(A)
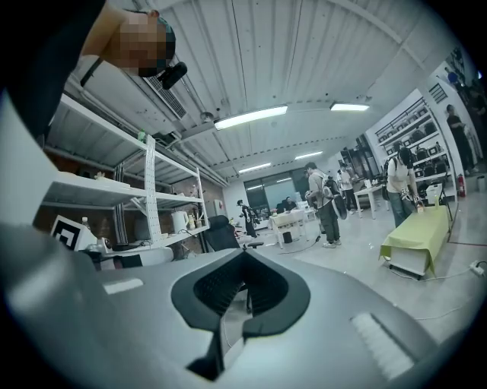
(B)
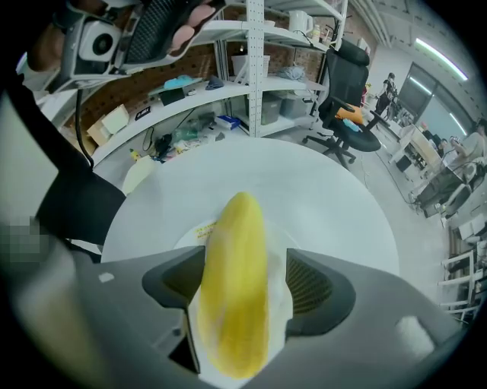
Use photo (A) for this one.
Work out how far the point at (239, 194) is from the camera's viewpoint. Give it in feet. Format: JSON {"estimate_ft": 15.1}
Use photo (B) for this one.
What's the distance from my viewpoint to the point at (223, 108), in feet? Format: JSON {"estimate_ft": 3.5}
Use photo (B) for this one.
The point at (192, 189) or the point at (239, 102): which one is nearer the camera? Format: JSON {"estimate": "point at (192, 189)"}
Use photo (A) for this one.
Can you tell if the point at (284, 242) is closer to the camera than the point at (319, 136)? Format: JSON {"estimate": true}
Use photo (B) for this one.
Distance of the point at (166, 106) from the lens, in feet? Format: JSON {"estimate_ft": 1.6}
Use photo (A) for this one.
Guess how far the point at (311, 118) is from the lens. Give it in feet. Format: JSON {"estimate_ft": 7.4}
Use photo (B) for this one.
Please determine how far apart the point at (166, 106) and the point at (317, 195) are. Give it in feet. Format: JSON {"estimate_ft": 2.7}
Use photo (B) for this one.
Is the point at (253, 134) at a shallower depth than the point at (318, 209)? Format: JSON {"estimate": false}
